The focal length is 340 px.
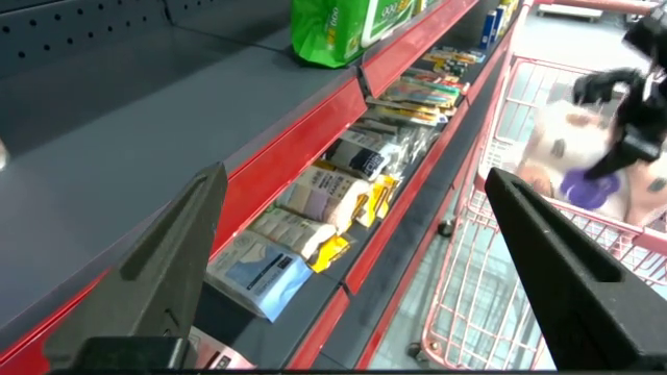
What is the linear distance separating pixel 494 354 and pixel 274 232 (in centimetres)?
77.4

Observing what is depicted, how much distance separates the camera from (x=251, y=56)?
1.299 ft

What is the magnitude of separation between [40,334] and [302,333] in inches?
17.94

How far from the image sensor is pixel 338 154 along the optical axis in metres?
0.803

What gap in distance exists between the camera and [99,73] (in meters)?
0.383

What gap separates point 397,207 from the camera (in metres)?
0.799

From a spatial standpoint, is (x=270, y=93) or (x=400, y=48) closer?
(x=270, y=93)

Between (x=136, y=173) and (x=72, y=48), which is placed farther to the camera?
(x=72, y=48)

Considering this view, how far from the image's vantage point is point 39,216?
22.7 centimetres

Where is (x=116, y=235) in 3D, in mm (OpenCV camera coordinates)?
(-131, 25, 207)

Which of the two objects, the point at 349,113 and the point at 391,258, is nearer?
the point at 349,113

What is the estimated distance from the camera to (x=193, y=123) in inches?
11.64

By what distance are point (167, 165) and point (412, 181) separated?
674mm

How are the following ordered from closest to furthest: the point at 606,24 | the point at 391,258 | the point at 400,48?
the point at 400,48 → the point at 391,258 → the point at 606,24

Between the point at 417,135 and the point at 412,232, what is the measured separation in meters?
0.403

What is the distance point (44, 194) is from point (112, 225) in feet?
0.253

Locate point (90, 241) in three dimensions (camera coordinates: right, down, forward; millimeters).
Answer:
(-145, 28, 206)

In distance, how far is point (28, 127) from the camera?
1.003 ft

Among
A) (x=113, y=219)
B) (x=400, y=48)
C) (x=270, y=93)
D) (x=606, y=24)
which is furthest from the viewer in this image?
(x=606, y=24)

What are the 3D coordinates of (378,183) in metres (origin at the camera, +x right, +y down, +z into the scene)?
(0.107, -0.023, 0.772)

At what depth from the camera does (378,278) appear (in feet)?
3.555

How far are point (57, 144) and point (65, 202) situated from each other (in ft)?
0.282

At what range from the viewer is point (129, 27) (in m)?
0.461
